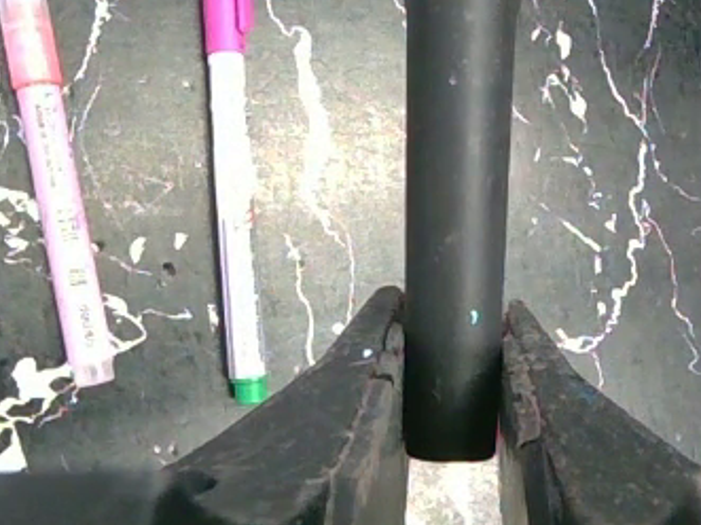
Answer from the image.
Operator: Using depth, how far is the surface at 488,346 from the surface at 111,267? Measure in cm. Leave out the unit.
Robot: 16.5
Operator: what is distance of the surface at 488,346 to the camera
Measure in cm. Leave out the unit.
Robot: 12.3
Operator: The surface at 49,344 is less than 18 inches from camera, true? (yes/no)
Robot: yes
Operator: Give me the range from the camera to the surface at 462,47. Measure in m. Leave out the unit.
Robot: 0.116
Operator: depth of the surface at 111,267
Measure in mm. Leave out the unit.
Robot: 265
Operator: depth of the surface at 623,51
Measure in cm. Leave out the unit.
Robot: 31.1
